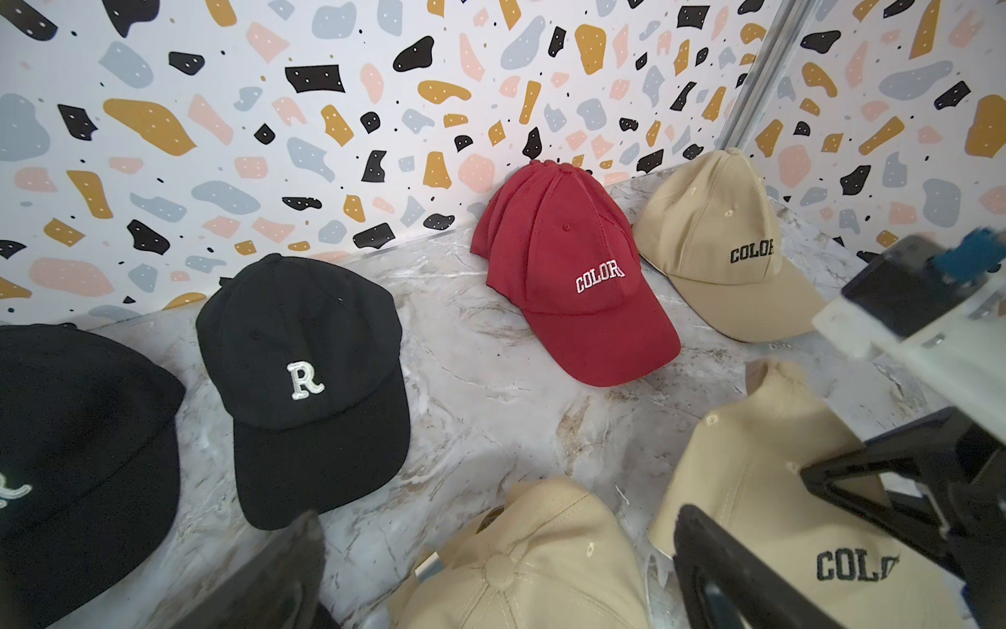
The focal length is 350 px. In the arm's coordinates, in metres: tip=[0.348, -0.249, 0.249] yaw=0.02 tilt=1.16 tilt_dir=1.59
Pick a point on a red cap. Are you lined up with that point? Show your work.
Red cap: at (553, 232)
Spot straight below the gripper: (494, 581)
Error right in the image ≈ 0.063 m
Error up in the image ≈ 0.296 m
Image right, in the arm's axes = (cos(yaw), sin(yaw)) = (cos(0.02), sin(0.02)) = (1.000, 0.020)
Image up, in the arm's axes = (-sin(yaw), cos(yaw)) = (-0.020, 1.000)
Move = error right × image right + error up × image up = 0.063 × (1.000, 0.020) + 0.296 × (-0.020, 1.000) = (0.057, 0.297) m
Goal = tip + move = (0.348, -0.249) + (0.057, 0.297) = (0.405, 0.048) m
Distance to move = √(0.057² + 0.297²) = 0.302 m
Lined up (within 0.02 m)? 0.302 ≥ 0.02, so no
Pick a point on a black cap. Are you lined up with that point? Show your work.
Black cap: at (298, 328)
Spot straight below the gripper: (494, 581)
Error right in the image ≈ -0.176 m
Error up in the image ≈ 0.176 m
Image right, in the arm's axes = (cos(yaw), sin(yaw)) = (cos(0.02), sin(0.02)) = (1.000, 0.020)
Image up, in the arm's axes = (-sin(yaw), cos(yaw)) = (-0.020, 1.000)
Move = error right × image right + error up × image up = -0.176 × (1.000, 0.020) + 0.176 × (-0.020, 1.000) = (-0.180, 0.172) m
Goal = tip + move = (0.348, -0.249) + (-0.180, 0.172) = (0.168, -0.077) m
Distance to move = √((-0.180)² + 0.172²) = 0.249 m
Lined up (within 0.02 m)? 0.249 ≥ 0.02, so no
